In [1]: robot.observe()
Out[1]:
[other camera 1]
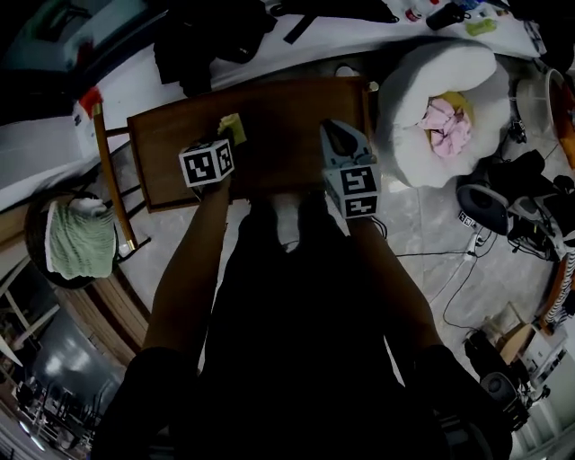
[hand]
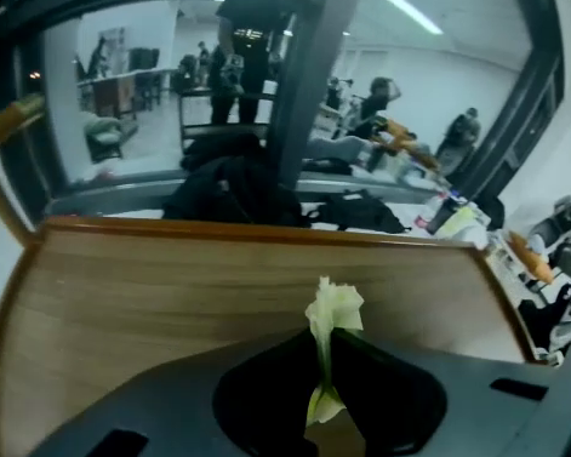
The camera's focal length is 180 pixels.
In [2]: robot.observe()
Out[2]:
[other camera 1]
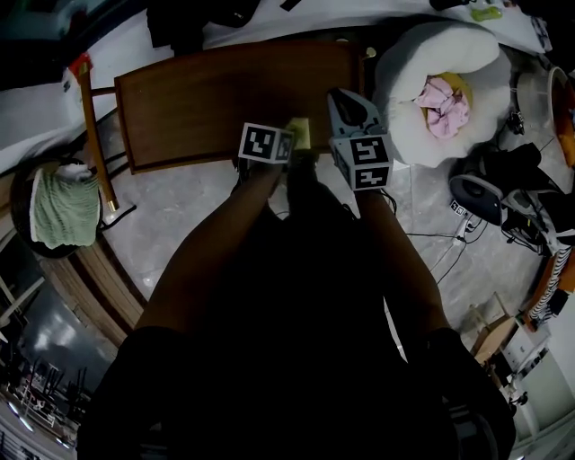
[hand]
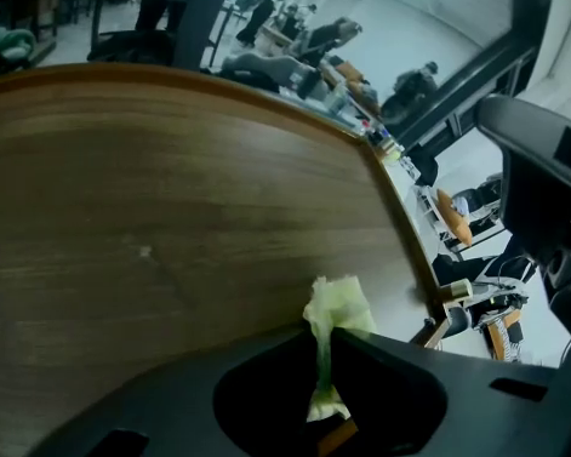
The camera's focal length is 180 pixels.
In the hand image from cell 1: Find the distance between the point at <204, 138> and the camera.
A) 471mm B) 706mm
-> B) 706mm
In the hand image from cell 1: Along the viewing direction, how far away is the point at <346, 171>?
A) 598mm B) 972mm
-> B) 972mm
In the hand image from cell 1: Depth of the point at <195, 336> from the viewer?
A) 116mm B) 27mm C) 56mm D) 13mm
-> A) 116mm
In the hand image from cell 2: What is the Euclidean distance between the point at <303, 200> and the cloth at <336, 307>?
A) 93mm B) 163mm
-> A) 93mm
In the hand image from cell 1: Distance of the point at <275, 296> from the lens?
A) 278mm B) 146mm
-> B) 146mm
